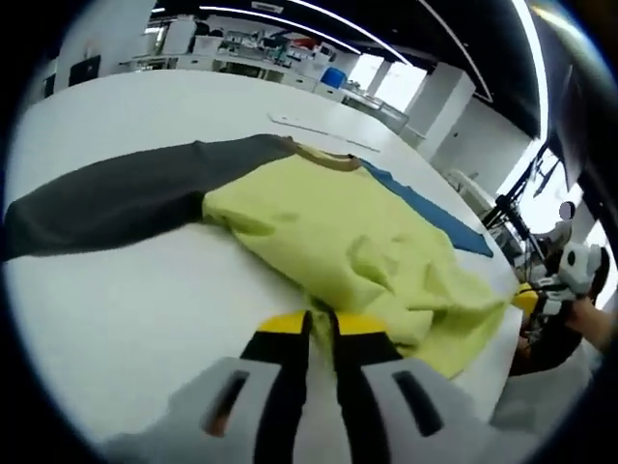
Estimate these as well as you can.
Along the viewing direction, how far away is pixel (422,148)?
3823 mm
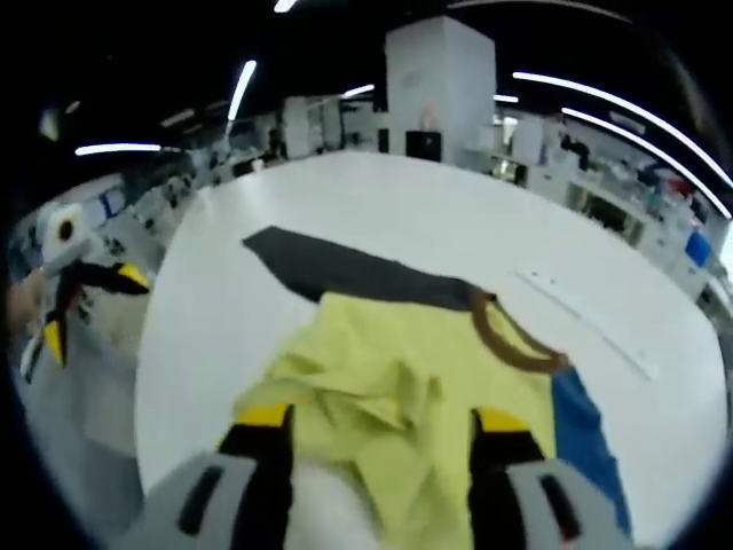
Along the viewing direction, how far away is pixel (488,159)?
2489 mm
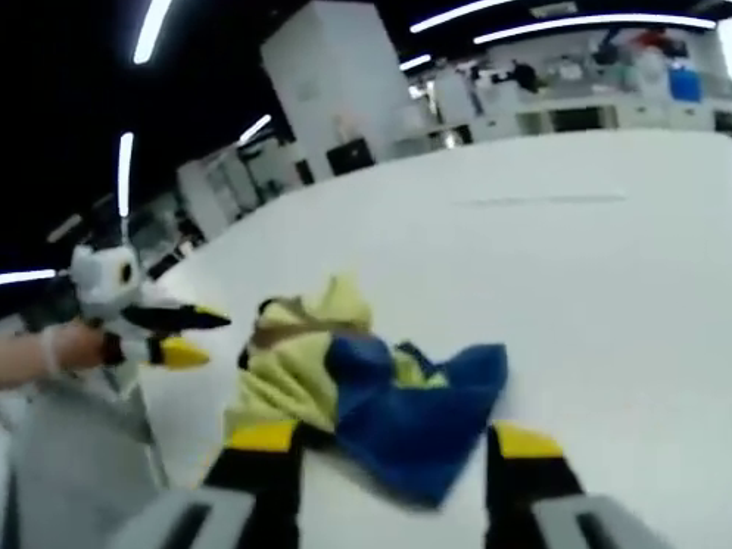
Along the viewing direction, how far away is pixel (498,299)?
268 mm
